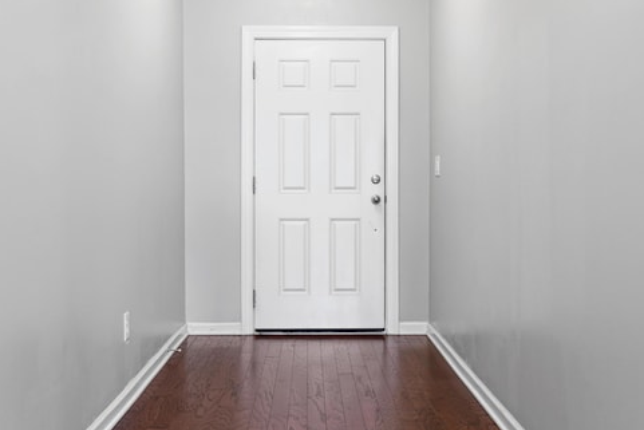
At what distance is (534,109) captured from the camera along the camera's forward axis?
2419mm

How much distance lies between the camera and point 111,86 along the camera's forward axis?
2.82 m

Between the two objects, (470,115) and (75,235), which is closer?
(75,235)

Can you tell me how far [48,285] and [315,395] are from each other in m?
1.43

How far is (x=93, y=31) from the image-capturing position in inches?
101

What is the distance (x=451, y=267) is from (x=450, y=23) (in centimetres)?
129

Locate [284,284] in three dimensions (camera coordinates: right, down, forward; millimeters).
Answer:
(-234, 434, 4565)

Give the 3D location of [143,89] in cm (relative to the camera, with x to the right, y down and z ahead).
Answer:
(-83, -59, 339)

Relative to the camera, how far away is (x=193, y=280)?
4.54 metres

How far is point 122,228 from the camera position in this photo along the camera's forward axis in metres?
2.98

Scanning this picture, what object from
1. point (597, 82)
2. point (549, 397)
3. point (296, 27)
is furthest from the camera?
point (296, 27)

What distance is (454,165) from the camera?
12.3 ft

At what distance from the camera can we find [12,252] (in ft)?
6.22

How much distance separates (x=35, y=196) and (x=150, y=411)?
1261 mm

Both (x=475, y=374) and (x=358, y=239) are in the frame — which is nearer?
(x=475, y=374)

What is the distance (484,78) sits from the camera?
3.13 m

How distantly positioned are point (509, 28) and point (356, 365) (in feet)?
6.21

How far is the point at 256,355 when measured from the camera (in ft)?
13.1

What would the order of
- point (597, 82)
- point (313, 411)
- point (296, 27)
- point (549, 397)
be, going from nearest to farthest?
point (597, 82) < point (549, 397) < point (313, 411) < point (296, 27)

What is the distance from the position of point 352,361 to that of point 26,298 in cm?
219

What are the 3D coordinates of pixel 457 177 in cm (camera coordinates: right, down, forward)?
(69, -19, 370)

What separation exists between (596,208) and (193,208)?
3015 millimetres

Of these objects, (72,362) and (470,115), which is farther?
(470,115)
